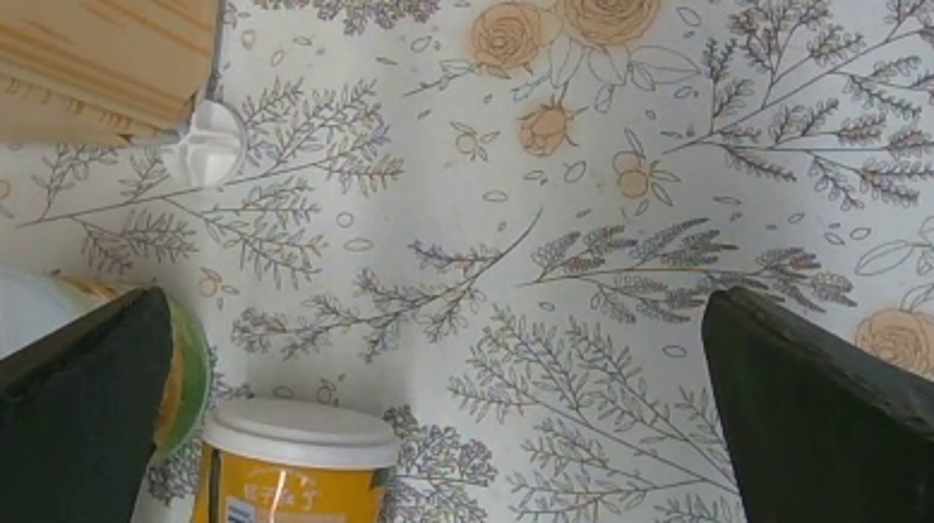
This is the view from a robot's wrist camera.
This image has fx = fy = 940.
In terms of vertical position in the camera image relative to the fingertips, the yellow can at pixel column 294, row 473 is further down.
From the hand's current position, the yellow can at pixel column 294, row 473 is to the left.
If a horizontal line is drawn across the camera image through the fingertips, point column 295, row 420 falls below it.
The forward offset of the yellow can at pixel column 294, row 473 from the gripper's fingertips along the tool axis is 3.7 centimetres.
